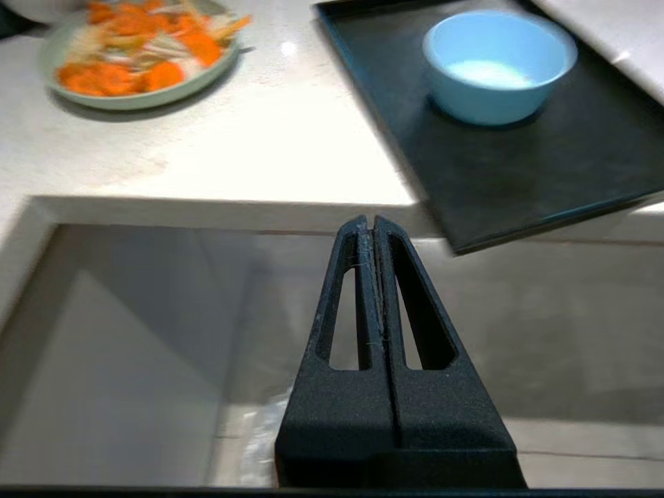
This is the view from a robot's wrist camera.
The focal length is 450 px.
Is it the point at (481, 174) or the dish located at (499, 66) that's closer to the camera?
Options: the point at (481, 174) | the dish located at (499, 66)
the point at (481, 174)
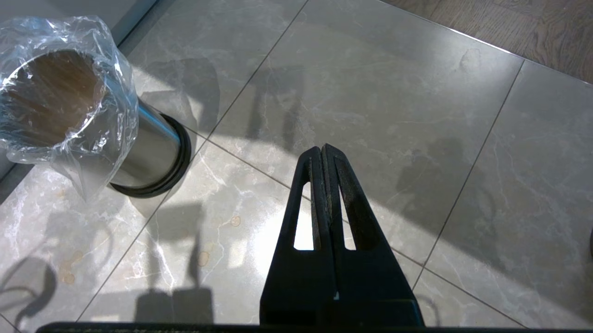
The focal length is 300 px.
Is it the point at (449, 297) or the point at (173, 97) that's closer to the camera?
Options: the point at (449, 297) | the point at (173, 97)
the point at (449, 297)
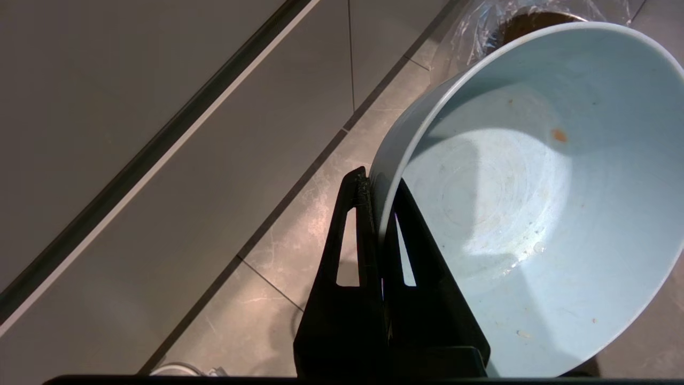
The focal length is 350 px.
Is it the point at (273, 164) or the point at (205, 310) that's closer to the camera?
Options: the point at (273, 164) | the point at (205, 310)
the point at (273, 164)
